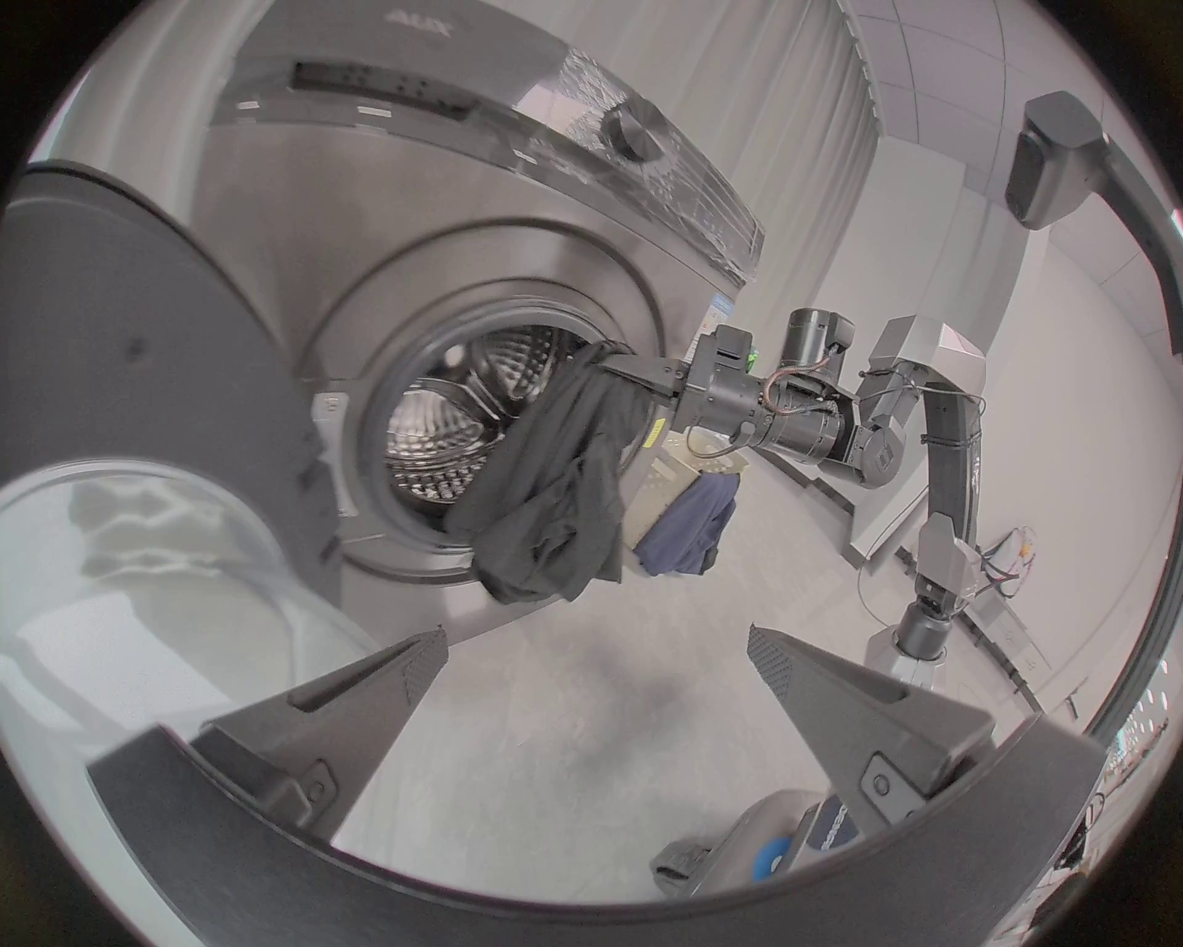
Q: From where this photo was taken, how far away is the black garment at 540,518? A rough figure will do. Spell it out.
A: Twenty-nine centimetres
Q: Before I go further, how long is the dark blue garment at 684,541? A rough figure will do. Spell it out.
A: Thirty-five centimetres
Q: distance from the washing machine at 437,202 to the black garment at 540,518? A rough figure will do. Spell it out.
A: Twenty-six centimetres
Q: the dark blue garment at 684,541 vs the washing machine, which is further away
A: The dark blue garment
